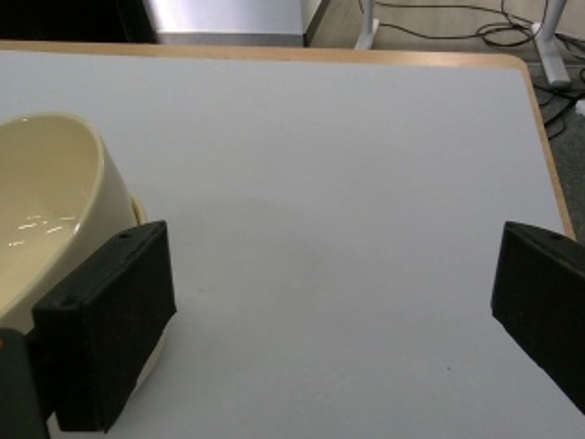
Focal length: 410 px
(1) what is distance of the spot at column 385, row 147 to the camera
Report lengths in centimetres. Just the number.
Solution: 33.4
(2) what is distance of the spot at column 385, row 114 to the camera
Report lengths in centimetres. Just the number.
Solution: 36.5
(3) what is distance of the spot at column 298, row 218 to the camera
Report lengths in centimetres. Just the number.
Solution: 29.1
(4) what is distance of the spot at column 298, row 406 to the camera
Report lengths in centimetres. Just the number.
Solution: 20.5
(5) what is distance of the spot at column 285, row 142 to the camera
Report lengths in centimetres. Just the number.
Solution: 35.2
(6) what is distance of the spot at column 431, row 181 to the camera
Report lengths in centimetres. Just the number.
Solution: 30.3
